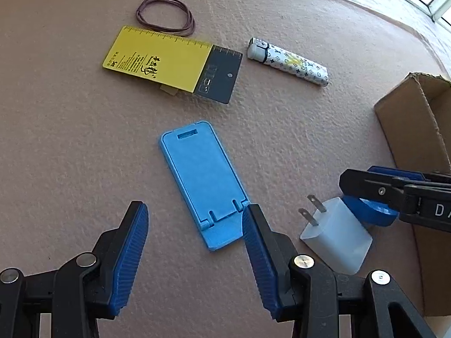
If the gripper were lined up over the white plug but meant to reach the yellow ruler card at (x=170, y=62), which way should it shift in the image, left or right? Left
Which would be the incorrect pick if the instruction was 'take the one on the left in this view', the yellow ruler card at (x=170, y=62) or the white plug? The white plug
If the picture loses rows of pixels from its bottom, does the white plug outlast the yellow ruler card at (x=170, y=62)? No
